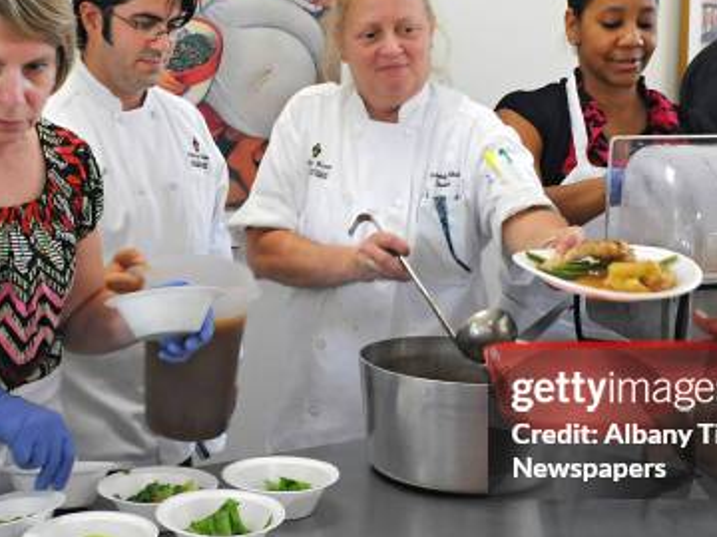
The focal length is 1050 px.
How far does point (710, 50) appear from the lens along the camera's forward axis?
8.10 ft

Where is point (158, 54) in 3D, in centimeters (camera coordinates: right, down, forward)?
(-38, -40, 200)

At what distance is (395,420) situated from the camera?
1.43 m

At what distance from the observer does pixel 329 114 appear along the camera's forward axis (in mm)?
2202

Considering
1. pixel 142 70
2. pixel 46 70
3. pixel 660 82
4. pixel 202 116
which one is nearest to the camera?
pixel 46 70

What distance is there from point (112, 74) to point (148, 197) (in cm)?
25

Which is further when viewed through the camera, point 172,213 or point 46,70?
point 172,213

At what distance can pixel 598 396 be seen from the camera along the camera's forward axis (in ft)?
3.73

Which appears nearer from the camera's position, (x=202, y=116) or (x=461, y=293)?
(x=461, y=293)

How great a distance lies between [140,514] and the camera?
4.40ft

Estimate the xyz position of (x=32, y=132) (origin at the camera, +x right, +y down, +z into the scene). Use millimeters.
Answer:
(-498, -209, 1626)

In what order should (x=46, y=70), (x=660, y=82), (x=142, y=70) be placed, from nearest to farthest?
(x=46, y=70) → (x=142, y=70) → (x=660, y=82)

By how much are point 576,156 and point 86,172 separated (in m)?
1.21

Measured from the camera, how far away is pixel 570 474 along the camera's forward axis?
1391 millimetres

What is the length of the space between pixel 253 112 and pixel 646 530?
1714mm

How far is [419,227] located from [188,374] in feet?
2.52

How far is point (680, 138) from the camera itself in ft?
5.43

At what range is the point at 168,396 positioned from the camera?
4.92 feet

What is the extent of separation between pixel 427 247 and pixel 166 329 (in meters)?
0.82

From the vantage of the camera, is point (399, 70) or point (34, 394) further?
point (399, 70)

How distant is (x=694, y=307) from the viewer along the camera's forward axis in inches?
58.1

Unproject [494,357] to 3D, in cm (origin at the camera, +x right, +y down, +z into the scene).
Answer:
(17, 11, 129)

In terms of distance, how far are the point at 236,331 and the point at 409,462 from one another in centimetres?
32
